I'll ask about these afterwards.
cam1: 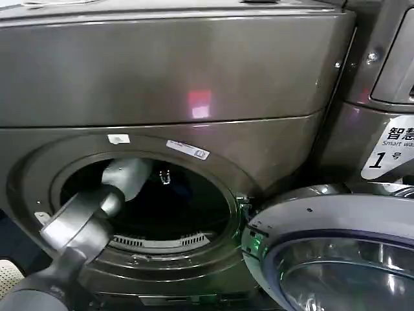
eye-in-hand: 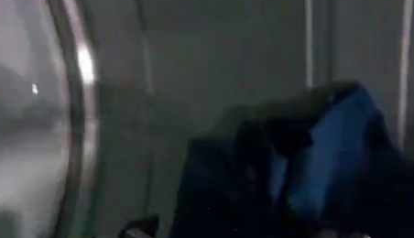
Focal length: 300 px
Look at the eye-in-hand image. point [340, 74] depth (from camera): 19.8 cm
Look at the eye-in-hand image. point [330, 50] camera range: 19.0 cm
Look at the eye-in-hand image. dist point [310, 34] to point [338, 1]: 2.3 cm
